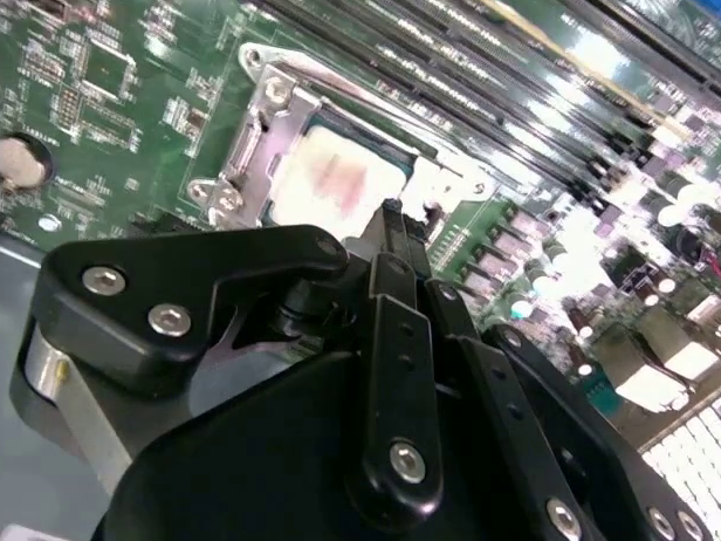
Which sits in front relative to the camera, point column 283, row 283 or point column 440, row 260?
point column 283, row 283

So how far away from us is point column 526, row 172 in this picture?
approx. 17.3cm

What is the distance between the camera and point column 159, row 207?
approx. 18.9cm

Report the depth value at point column 616, row 110.
approx. 15.7cm

Could you work out the distance between point column 652, row 363 and point column 159, row 207?
approx. 20.9cm

Can you tell how far point column 652, row 363 is from the camera?
approx. 18.5cm

Give me the depth of point column 323, row 464.
approx. 6.5cm

Give me the direct distance from point column 526, row 172 to point column 616, row 110.
approx. 3.5cm

